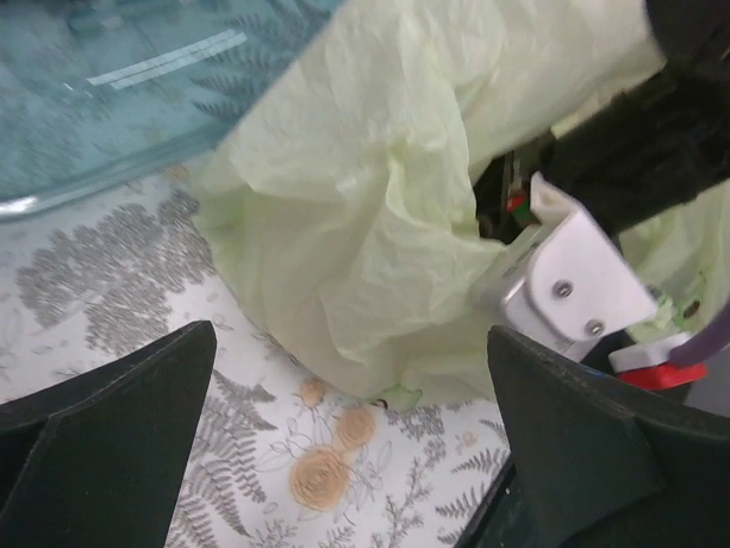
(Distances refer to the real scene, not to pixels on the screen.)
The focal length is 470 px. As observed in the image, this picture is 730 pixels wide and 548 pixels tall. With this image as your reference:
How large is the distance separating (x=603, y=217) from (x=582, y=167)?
0.078ft

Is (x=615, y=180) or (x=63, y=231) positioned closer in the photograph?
(x=615, y=180)

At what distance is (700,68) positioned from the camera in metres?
0.136

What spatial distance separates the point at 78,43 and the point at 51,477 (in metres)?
0.318

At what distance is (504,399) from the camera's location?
0.135m

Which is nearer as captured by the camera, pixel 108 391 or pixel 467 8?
pixel 108 391

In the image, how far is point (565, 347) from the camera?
0.535 ft

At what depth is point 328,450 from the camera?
1.027ft

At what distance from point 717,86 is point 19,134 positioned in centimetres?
34.4

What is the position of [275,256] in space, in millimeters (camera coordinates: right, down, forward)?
(-46, -9, 241)

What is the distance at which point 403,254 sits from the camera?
0.180 m

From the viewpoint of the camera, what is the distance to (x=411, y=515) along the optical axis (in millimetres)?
327

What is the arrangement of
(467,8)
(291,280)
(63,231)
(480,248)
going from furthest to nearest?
(63,231), (291,280), (467,8), (480,248)

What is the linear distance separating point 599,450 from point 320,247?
0.496 ft

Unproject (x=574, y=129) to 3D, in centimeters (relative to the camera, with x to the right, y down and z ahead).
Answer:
(9.4, -6.5, 21.0)

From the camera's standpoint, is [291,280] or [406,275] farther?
[291,280]

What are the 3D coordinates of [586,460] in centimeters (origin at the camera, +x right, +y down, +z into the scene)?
(4.2, 3.5, 8.7)

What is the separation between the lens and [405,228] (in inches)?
6.83

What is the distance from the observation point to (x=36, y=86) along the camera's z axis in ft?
0.926

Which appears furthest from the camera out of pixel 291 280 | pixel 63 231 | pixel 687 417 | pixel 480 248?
pixel 63 231

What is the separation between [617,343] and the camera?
0.171 m

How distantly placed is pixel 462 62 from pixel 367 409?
22.8cm
